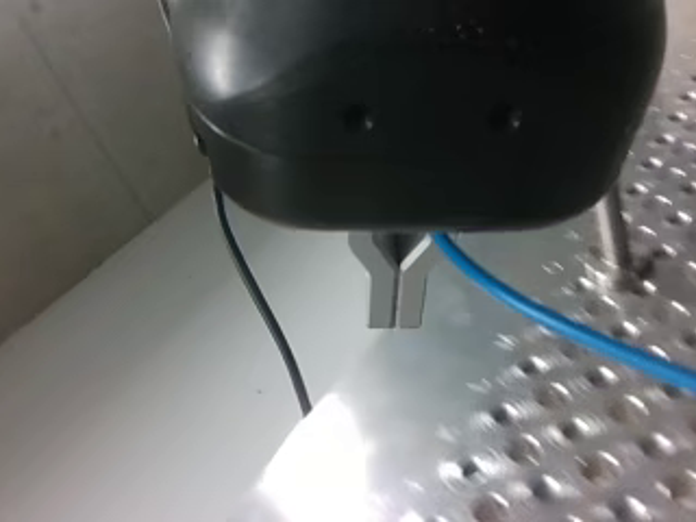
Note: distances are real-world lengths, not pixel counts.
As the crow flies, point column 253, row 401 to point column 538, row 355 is 125 cm.
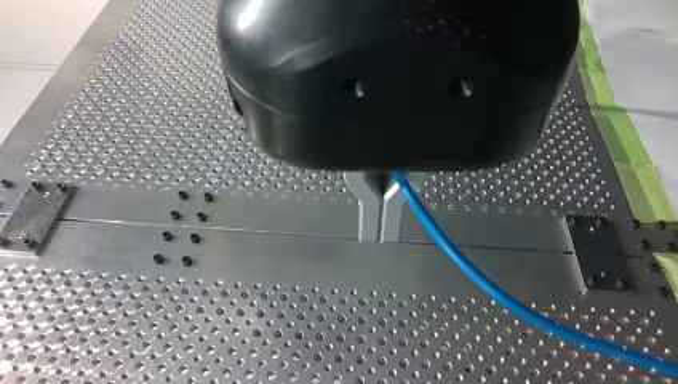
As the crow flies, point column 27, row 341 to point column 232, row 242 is 21 cm.
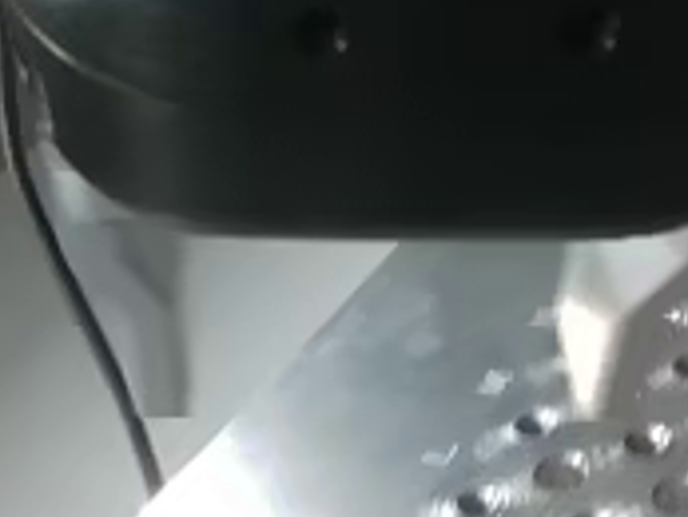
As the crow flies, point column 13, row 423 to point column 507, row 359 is 157 cm.
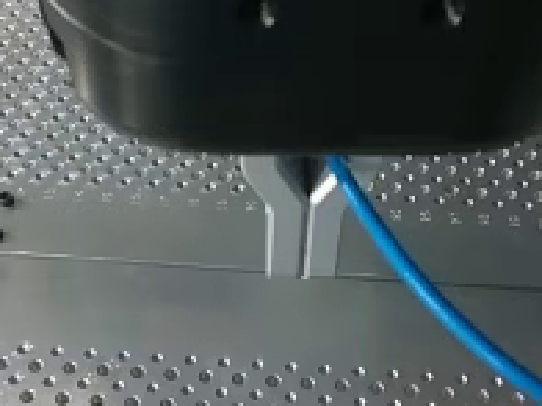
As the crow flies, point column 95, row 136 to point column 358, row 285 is 22 cm.
